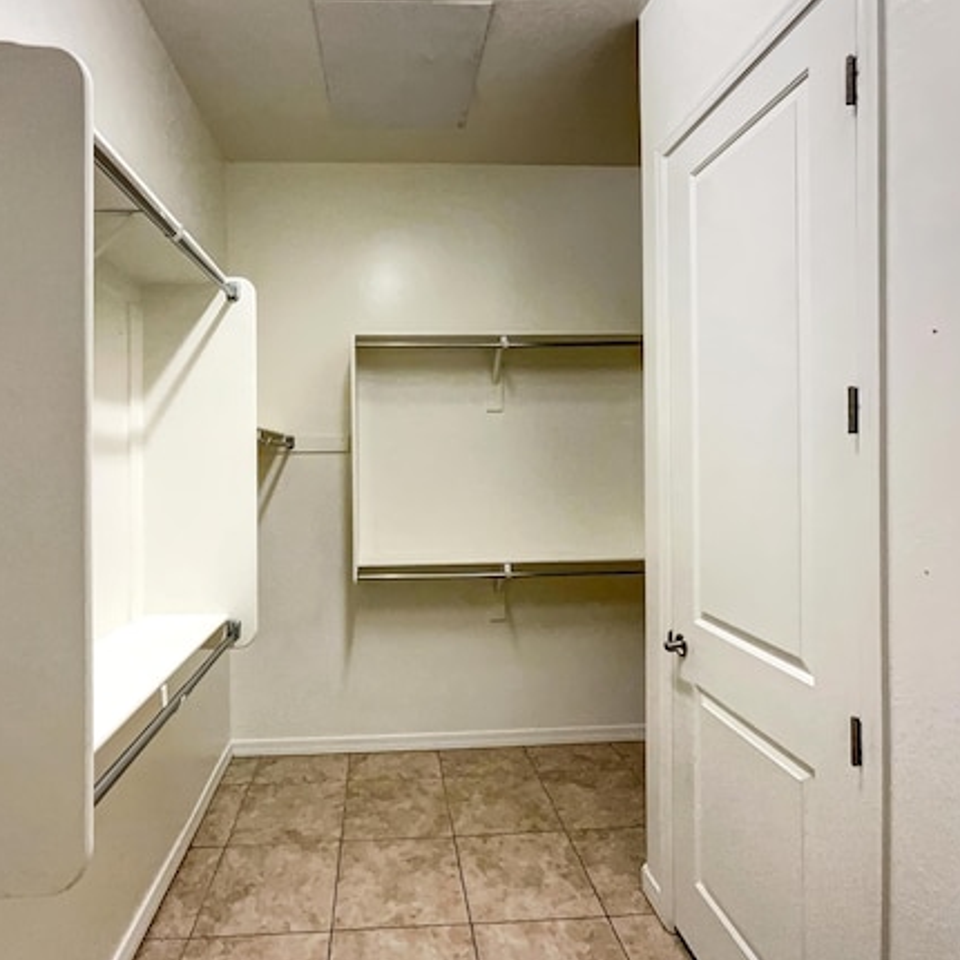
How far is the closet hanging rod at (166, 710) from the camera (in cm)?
123.9
